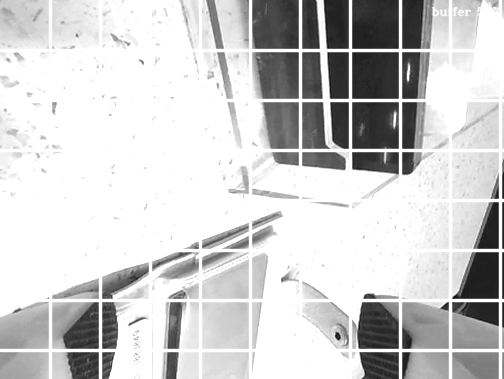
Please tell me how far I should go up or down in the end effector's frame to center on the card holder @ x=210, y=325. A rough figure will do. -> Down 67 mm
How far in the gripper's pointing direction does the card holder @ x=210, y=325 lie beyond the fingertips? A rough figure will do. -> 57 mm
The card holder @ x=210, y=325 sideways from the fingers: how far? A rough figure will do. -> Left 11 mm
